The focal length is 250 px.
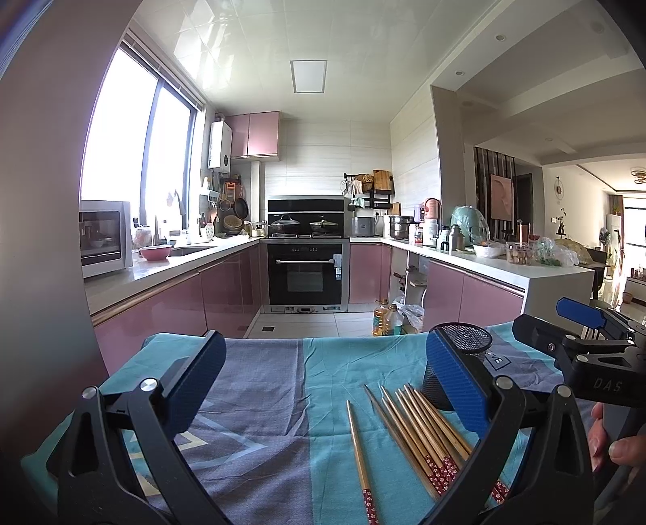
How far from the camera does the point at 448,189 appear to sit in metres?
1.74

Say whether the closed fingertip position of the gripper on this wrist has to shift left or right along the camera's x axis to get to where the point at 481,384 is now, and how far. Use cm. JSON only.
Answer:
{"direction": "right", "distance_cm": 5.6}

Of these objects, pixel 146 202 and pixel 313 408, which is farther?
pixel 146 202

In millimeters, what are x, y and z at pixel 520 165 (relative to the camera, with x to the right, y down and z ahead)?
(3514, -1724, 3144)

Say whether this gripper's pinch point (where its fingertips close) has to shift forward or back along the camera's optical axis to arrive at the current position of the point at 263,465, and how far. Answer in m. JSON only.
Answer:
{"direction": "forward", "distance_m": 0.048}

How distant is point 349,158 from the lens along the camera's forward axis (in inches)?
111.78

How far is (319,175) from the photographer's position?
285.6 centimetres

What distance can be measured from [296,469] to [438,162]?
2.06m

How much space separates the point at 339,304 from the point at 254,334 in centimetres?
94.9

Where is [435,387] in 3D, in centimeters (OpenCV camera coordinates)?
(14.7, 16.4, 27.3)

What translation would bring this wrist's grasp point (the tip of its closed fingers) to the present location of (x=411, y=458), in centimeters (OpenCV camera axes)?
(9.0, 16.5, 5.2)

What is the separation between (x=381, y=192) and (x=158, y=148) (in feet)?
7.92

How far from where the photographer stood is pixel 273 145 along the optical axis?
8.178ft

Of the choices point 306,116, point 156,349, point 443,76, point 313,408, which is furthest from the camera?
point 306,116

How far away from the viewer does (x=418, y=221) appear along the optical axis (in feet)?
6.63

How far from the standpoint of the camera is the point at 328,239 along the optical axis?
7.977ft

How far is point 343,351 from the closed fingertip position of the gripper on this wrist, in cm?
31.3

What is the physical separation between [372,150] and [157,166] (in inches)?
94.49

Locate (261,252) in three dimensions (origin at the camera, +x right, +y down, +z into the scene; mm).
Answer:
(-614, -97, 2423)

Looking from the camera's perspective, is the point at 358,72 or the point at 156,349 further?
the point at 358,72

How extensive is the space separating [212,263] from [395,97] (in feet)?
7.44

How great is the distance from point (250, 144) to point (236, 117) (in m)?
0.41

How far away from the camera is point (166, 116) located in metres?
1.47

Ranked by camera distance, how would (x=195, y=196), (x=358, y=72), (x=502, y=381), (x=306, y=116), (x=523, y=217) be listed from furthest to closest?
(x=523, y=217) > (x=306, y=116) > (x=195, y=196) > (x=358, y=72) > (x=502, y=381)

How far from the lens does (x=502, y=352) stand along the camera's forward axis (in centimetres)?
35.9

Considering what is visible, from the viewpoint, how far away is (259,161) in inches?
106.50

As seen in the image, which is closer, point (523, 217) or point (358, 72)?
point (358, 72)
